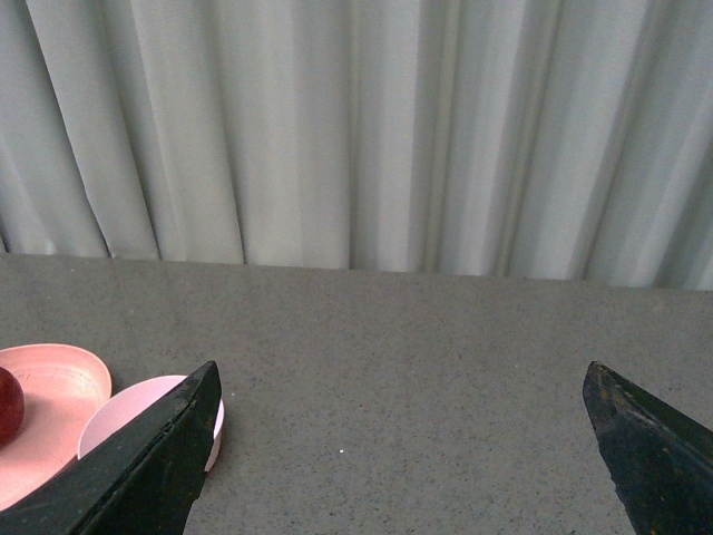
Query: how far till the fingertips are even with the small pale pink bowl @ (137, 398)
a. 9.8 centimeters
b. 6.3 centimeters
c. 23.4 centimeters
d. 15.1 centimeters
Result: c
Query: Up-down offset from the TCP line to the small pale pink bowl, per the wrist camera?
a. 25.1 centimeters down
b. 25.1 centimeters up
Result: a
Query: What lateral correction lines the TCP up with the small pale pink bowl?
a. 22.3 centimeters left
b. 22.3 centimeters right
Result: a
